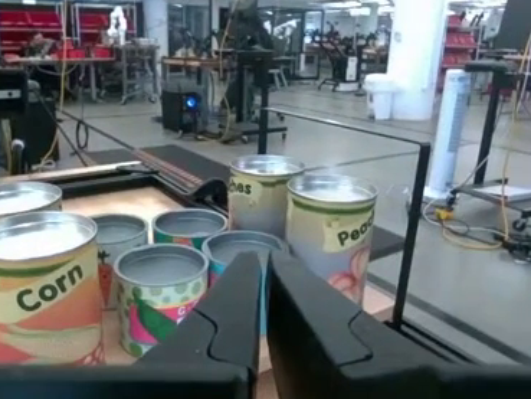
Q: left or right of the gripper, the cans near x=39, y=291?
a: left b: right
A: a
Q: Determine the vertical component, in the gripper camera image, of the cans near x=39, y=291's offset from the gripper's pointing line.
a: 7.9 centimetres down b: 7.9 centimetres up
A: a
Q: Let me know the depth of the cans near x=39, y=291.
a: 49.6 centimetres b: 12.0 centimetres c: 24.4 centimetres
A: c
